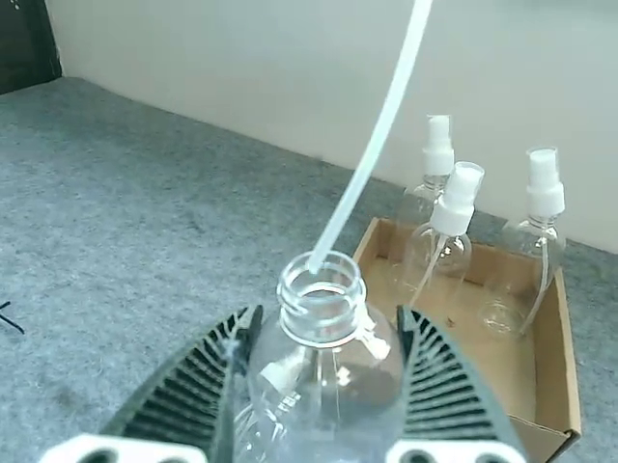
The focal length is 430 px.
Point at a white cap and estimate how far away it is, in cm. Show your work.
Location: (454, 209)
Opposite edges: (445, 233), (470, 162)
Apparent size = sqrt((470 - 445)**2 + (233 - 162)**2) = 75 px
Real size ~ 4.4 cm
Depth = focal length * real size / apparent size = 430 * 4.4 / 75 = 25.2 cm
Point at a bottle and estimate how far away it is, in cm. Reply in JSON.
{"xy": [531, 246], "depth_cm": 29.7}
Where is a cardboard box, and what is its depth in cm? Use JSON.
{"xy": [528, 371], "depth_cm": 31.1}
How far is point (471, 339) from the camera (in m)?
0.332
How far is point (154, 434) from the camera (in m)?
0.079
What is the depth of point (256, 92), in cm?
54.7
